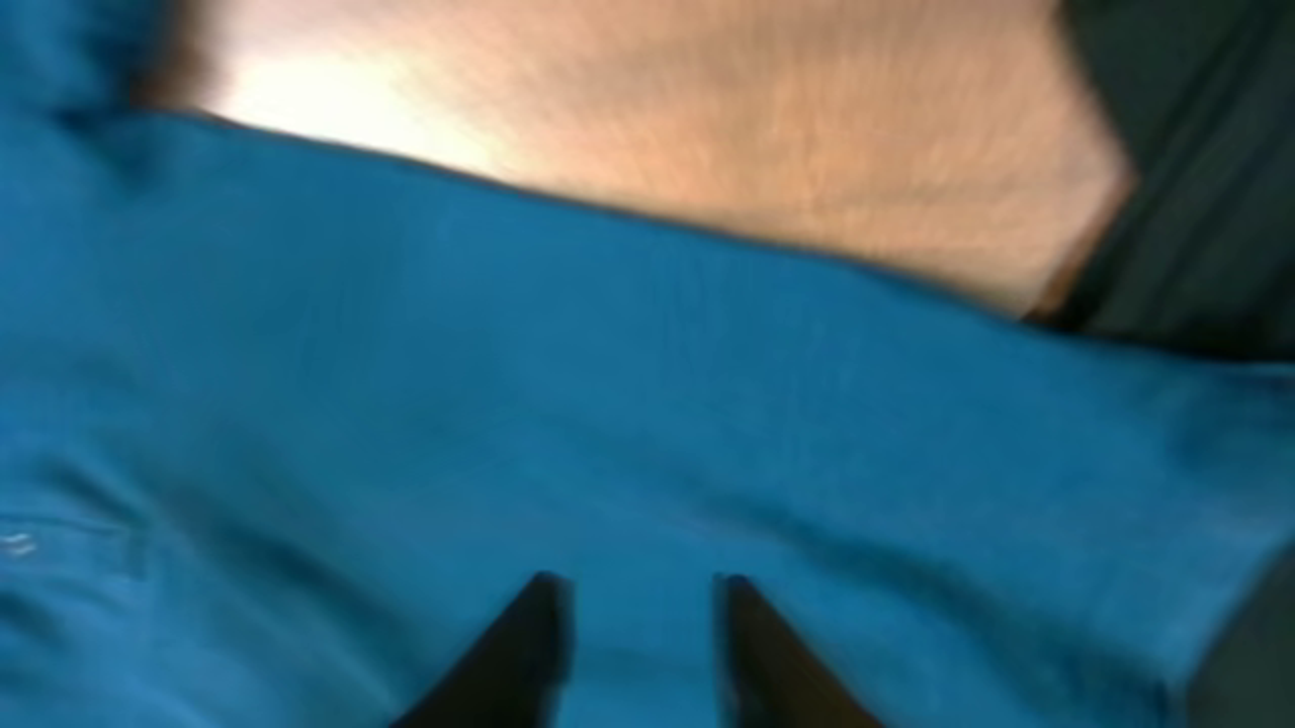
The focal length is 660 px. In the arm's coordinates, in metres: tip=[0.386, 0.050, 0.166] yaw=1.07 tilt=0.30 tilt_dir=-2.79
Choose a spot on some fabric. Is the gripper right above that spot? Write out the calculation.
Fabric: pixel (1184, 286)
Spot straight below the gripper: (744, 350)
Offset right in the picture ≈ 0.147 m
Offset up in the picture ≈ 0.031 m
Picture right, in the arm's axes = (cos(yaw), sin(yaw)) = (cos(1.07), sin(1.07)) = (0.480, 0.877)
Picture up, in the arm's axes = (-sin(yaw), cos(yaw)) = (-0.877, 0.480)
Move = offset right × picture right + offset up × picture up = 0.147 × (0.480, 0.877) + 0.031 × (-0.877, 0.480) = (0.043, 0.144) m
New position = tip + move = (0.386, 0.050) + (0.043, 0.144) = (0.429, 0.194) m
Length of the move = √(0.043² + 0.144²) = 0.150 m
Lined up (within 0.02 m)? 0.150 ≥ 0.02, so no
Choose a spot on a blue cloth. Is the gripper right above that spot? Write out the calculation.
Blue cloth: pixel (393, 383)
Spot straight below the gripper: (744, 350)
Offset right in the picture ≈ -0.163 m
Offset up in the picture ≈ -0.025 m
Picture right, in the arm's axes = (cos(yaw), sin(yaw)) = (cos(1.07), sin(1.07)) = (0.480, 0.877)
Picture up, in the arm's axes = (-sin(yaw), cos(yaw)) = (-0.877, 0.480)
Move = offset right × picture right + offset up × picture up = -0.163 × (0.480, 0.877) + (-0.025) × (-0.877, 0.480) = (-0.056, -0.155) m
New position = tip + move = (0.386, 0.050) + (-0.056, -0.155) = (0.330, -0.105) m
Length of the move = √((-0.056)² + (-0.155)²) = 0.165 m
Lined up (within 0.02 m)? 0.165 ≥ 0.02, so no
